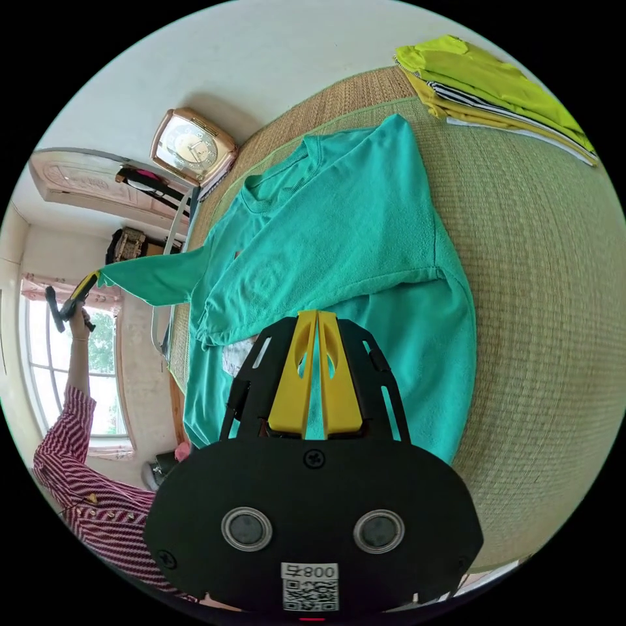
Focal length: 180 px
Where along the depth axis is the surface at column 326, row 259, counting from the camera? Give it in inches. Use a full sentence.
The distance between the lens and the surface at column 326, row 259 is 8.1 in.
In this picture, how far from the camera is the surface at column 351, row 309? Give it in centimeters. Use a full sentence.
The surface at column 351, row 309 sits 18.2 cm from the camera.
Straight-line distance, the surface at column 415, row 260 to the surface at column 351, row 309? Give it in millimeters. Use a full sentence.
The Euclidean distance from the surface at column 415, row 260 to the surface at column 351, row 309 measures 77 mm.
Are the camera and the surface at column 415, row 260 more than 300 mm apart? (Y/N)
N
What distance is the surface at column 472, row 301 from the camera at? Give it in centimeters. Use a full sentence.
The camera is separated from the surface at column 472, row 301 by 11.1 cm.
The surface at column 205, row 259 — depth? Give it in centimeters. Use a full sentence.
The surface at column 205, row 259 appears at a camera distance of 42.8 cm.
